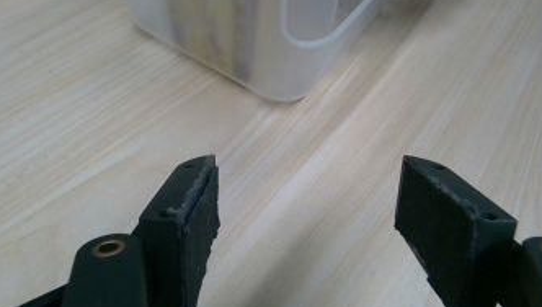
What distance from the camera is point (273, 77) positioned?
188 mm

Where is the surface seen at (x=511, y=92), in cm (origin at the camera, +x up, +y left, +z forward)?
(4.2, -16.5, 23.8)

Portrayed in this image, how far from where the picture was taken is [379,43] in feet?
0.829

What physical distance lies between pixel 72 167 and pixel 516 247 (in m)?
0.179

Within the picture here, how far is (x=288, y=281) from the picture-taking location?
0.502 feet

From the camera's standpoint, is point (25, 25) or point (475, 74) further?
point (475, 74)

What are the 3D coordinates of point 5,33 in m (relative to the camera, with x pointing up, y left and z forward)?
(0.073, 0.162, 0.219)

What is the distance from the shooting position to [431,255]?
85 millimetres

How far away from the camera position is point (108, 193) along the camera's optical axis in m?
0.168

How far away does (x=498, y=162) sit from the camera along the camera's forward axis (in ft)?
0.664

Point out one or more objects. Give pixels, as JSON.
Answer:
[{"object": "clear tray", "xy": [258, 26]}]

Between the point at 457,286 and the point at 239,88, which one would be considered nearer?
the point at 457,286

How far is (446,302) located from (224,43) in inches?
6.15

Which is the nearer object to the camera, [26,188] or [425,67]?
[26,188]

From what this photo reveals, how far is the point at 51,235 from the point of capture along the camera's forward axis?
0.505ft

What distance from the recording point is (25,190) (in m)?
0.164
